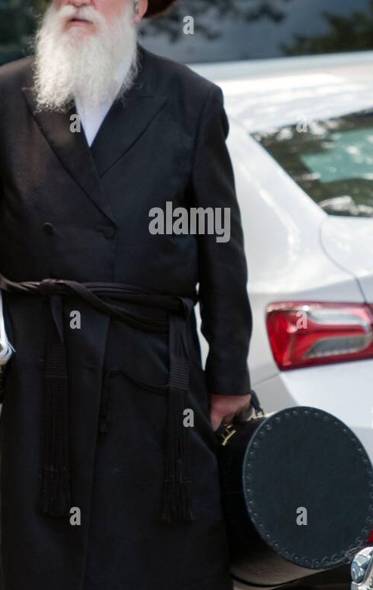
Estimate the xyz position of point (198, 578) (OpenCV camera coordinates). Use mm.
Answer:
(25, 605, 8334)

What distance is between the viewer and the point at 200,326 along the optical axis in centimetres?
934

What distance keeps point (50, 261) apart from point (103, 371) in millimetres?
266

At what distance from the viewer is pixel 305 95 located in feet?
38.1

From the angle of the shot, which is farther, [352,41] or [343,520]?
[352,41]

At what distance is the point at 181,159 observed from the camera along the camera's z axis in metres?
8.44

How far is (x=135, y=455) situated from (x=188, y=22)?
18.6 feet

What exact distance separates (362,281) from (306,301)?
0.17 metres

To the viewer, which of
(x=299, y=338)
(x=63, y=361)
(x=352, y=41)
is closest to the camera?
(x=63, y=361)

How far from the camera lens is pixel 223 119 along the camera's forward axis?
8.62 metres

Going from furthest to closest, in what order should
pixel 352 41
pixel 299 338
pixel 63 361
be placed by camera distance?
1. pixel 352 41
2. pixel 299 338
3. pixel 63 361

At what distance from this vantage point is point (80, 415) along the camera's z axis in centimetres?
823

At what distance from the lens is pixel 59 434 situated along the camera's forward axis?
8.20 metres

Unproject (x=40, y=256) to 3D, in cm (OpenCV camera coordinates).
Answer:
(-31, -8, 832)

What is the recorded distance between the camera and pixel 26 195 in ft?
27.5

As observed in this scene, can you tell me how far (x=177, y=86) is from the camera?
28.3 feet

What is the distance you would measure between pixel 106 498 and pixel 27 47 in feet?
17.8

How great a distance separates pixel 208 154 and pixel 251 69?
5295mm

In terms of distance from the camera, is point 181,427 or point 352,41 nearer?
point 181,427

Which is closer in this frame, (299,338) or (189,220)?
(189,220)

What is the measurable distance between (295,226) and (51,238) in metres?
2.08

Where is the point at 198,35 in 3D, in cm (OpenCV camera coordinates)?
(4, -92, 1386)

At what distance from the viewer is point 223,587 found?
27.6 feet
